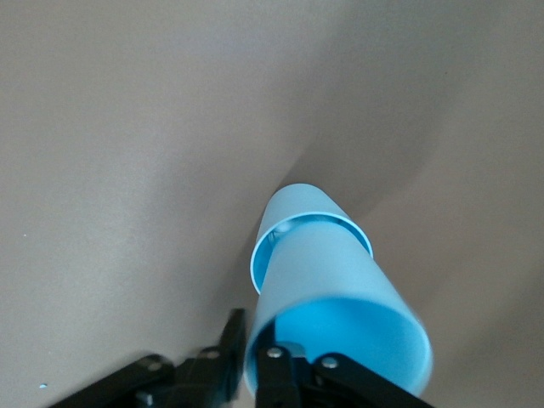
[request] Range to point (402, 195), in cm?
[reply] ~27.6 cm
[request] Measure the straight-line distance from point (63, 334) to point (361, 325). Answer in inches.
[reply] ~11.8 in
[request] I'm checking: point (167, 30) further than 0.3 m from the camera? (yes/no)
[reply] No
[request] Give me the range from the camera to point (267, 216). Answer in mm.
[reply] ~227 mm
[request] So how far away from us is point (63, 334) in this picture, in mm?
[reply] ~322 mm
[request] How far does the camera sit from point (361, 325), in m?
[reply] ~0.178 m
